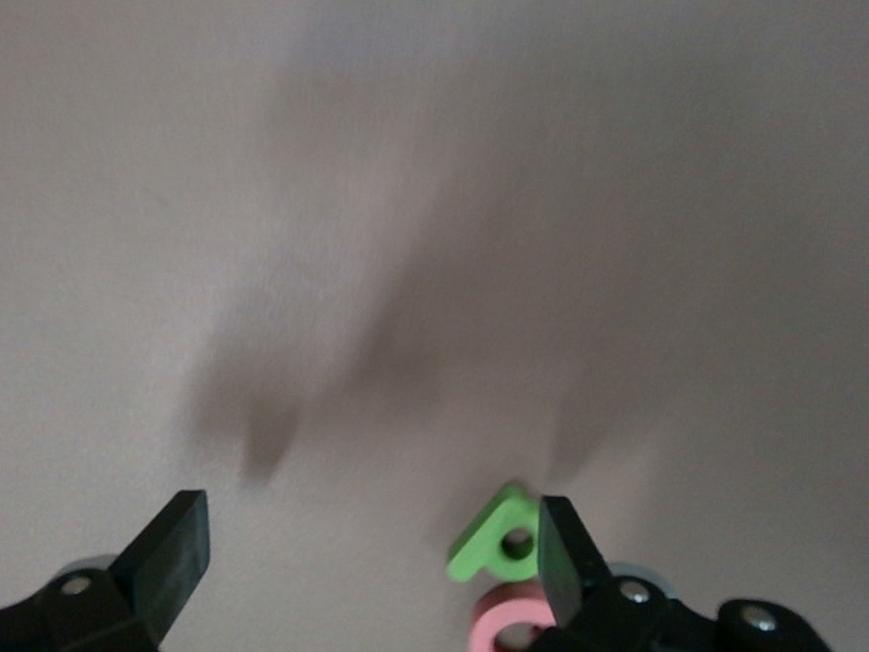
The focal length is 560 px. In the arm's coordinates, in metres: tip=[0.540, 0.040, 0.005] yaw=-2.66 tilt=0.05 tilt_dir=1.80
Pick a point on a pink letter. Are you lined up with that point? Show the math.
Pink letter: at (496, 626)
Where the gripper would land: (376, 505)
Offset right in the image: about 0.038 m
Offset up in the image: about -0.038 m
Image right, in the arm's axes = (cos(yaw), sin(yaw)) = (cos(-2.66), sin(-2.66)) = (-0.886, -0.463)
Image up, in the arm's axes = (-sin(yaw), cos(yaw)) = (0.463, -0.886)
Move = offset right * image right + offset up * image up = 0.038 * (-0.886, -0.463) + (-0.038) * (0.463, -0.886) = (-0.051, 0.016) m
New position = tip + move = (0.540, 0.040) + (-0.051, 0.016) = (0.489, 0.056) m
Distance to move = sqrt((-0.051)^2 + 0.016^2) = 0.053 m
Lined up (within 0.02 m)? 0.053 >= 0.02, so no
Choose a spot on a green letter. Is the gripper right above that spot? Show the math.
Green letter: at (496, 536)
Where the gripper would land: (376, 505)
Offset right in the image: about 0.037 m
Offset up in the image: about -0.007 m
Image right, in the arm's axes = (cos(yaw), sin(yaw)) = (cos(-2.66), sin(-2.66)) = (-0.886, -0.463)
Image up, in the arm's axes = (-sin(yaw), cos(yaw)) = (0.463, -0.886)
Move = offset right * image right + offset up * image up = 0.037 * (-0.886, -0.463) + (-0.007) * (0.463, -0.886) = (-0.036, -0.011) m
New position = tip + move = (0.540, 0.040) + (-0.036, -0.011) = (0.504, 0.029) m
Distance to move = sqrt((-0.036)^2 + (-0.011)^2) = 0.038 m
Lined up (within 0.02 m)? 0.038 >= 0.02, so no
